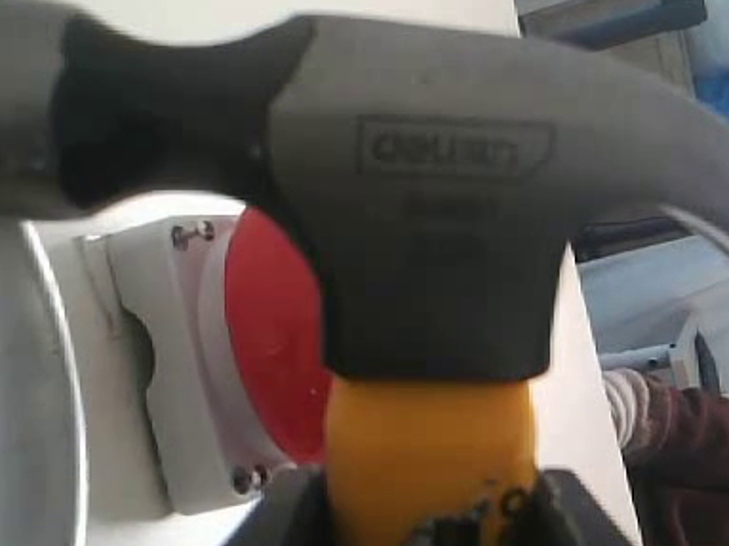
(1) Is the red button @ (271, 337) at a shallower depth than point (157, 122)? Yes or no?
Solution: no
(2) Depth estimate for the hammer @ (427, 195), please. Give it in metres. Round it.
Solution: 0.09 metres.
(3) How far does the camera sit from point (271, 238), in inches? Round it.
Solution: I'd estimate 10 inches.
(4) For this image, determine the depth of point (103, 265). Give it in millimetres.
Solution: That's 268 millimetres.
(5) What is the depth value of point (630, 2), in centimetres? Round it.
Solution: I'd estimate 232 centimetres.
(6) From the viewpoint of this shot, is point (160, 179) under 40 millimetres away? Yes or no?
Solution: no
